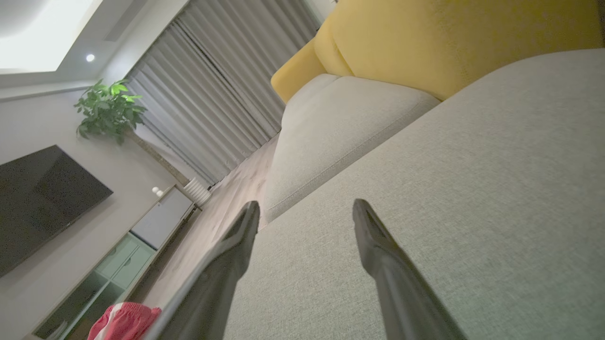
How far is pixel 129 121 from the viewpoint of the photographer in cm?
291.6

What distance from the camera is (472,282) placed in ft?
0.537

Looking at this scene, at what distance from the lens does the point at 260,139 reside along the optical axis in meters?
3.762

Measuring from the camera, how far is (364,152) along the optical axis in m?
0.574

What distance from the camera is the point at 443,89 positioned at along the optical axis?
1.765 ft

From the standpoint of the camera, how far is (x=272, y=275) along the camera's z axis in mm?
316

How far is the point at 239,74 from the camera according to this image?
3341 millimetres

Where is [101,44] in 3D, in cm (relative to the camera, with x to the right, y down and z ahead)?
(-258.3, -185.7, 285.5)

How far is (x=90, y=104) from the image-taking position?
272.3 cm

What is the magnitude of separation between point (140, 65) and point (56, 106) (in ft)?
3.900

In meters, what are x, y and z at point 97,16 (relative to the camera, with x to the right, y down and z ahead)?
(-2.279, -1.924, 2.439)

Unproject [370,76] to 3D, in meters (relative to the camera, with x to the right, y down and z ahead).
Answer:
(0.308, -0.517, 1.059)

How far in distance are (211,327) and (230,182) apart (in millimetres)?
3365

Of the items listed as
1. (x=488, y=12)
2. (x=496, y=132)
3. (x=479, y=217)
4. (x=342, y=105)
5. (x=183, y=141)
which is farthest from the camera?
(x=183, y=141)

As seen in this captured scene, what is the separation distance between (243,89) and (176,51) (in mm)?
1031

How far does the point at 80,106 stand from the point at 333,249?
12.593ft

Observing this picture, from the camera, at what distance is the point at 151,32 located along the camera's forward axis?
3.048m

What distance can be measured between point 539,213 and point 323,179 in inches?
18.18

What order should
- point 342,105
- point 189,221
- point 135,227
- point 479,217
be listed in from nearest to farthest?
point 479,217, point 342,105, point 135,227, point 189,221

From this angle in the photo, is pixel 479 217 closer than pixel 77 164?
Yes

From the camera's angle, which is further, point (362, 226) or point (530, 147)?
point (530, 147)

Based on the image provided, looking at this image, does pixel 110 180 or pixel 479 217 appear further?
pixel 110 180

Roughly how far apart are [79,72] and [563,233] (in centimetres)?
448.8
